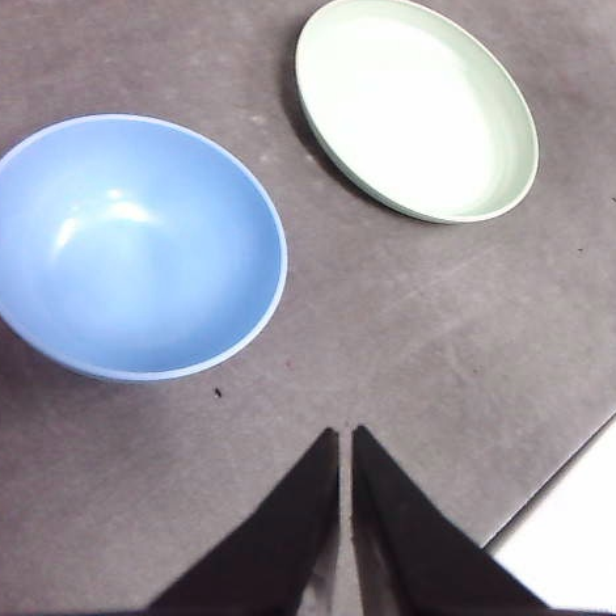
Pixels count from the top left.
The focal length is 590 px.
(1) How far is the blue bowl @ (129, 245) from the end effector fingertips in metres? A rough figure will do. Tell me briefly.
Solution: 0.23 meters in a straight line.
